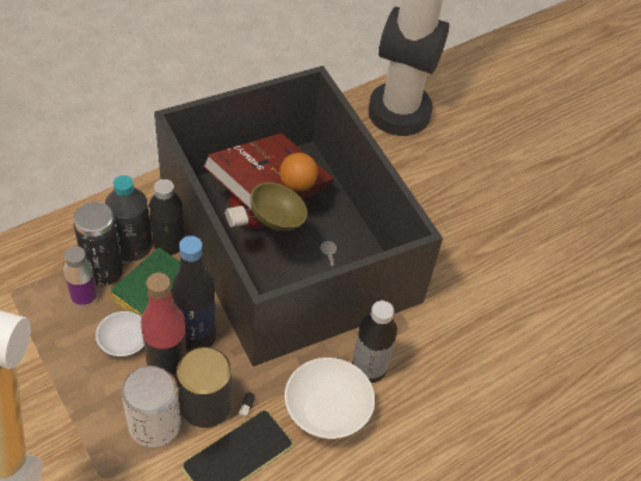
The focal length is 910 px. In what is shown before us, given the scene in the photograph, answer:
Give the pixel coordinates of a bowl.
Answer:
[330,397]

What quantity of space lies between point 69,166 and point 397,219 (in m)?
1.537

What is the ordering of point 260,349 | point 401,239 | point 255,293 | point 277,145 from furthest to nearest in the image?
1. point 277,145
2. point 401,239
3. point 260,349
4. point 255,293

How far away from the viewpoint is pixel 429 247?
133.9cm

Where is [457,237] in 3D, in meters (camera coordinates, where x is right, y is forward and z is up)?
(0.234, 1.559, 0.005)

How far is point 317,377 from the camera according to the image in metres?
1.351

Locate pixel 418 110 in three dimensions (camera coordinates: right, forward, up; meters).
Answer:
(0.181, 1.694, 0.241)

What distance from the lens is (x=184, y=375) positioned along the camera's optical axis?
1230mm

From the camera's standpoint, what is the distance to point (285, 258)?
149.9cm

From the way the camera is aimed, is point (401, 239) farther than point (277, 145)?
No

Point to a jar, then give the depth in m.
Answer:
[100,241], 1.349 m

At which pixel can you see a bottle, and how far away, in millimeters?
(195, 295), 1264 millimeters

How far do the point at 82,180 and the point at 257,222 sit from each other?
132.5 cm

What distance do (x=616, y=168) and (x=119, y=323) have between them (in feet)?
3.080

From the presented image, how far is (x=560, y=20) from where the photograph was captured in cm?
194.6

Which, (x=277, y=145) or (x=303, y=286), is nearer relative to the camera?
(x=303, y=286)

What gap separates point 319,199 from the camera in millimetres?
1583

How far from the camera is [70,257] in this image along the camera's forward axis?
1.328 metres

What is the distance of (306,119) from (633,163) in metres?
0.614

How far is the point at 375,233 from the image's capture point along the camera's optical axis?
1.533m
